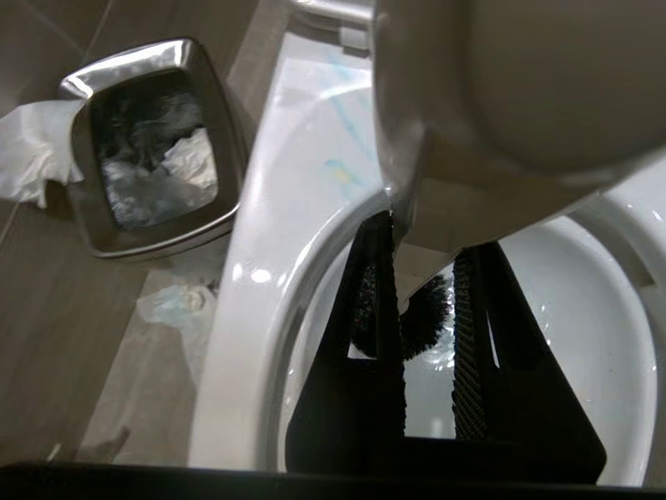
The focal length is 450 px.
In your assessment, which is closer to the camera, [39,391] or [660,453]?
[660,453]

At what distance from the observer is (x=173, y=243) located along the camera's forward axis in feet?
1.481

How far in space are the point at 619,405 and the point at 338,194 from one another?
0.900 feet

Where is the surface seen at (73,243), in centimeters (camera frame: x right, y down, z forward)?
(-33.2, -0.9, 60.8)

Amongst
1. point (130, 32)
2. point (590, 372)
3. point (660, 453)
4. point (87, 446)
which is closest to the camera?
point (660, 453)

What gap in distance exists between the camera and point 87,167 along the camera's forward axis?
47.2 centimetres

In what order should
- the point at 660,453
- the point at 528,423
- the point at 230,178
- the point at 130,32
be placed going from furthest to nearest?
the point at 130,32
the point at 230,178
the point at 660,453
the point at 528,423

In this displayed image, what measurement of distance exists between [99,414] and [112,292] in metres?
0.200

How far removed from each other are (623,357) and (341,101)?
0.294m

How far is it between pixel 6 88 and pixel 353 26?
1.226ft

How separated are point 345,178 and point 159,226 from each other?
23.7cm

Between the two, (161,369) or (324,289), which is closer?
(324,289)

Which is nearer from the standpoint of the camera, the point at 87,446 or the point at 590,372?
the point at 590,372

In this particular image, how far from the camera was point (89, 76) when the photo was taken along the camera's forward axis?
49.3cm

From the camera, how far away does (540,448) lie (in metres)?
0.069

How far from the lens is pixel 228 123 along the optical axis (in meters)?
0.474

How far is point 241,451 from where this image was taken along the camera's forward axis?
28.9 centimetres

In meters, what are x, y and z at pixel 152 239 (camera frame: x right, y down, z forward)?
(-0.176, -0.010, 0.458)

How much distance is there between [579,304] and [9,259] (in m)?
0.591

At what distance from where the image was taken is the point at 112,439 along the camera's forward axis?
0.722 metres

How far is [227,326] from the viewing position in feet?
1.003

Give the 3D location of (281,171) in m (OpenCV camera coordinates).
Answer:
(-0.036, -0.055, 0.319)

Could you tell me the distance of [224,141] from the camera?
0.472 m
